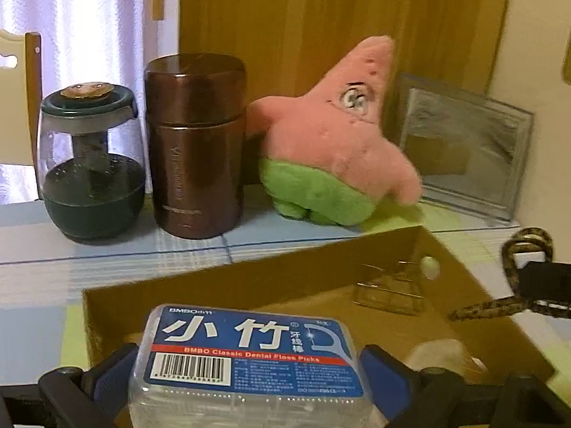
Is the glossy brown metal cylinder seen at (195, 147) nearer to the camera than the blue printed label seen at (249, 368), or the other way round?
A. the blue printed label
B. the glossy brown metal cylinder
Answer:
A
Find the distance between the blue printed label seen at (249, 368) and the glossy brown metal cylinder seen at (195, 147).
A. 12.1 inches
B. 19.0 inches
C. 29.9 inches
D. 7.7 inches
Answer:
A
